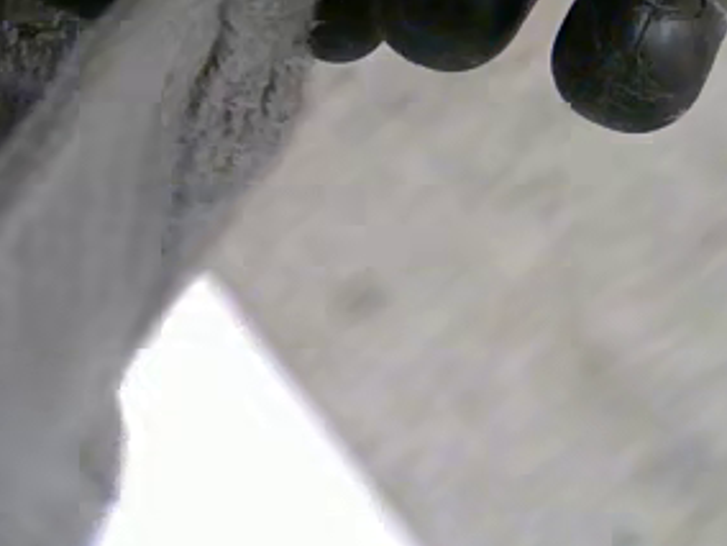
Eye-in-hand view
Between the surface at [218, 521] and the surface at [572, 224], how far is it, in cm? 25.4cm
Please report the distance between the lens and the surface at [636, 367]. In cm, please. 59.0cm
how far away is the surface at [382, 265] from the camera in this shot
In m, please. 0.620m
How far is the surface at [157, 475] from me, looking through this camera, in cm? 48.1cm
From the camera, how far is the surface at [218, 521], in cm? 49.9cm
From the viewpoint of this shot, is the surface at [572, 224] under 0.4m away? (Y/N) N
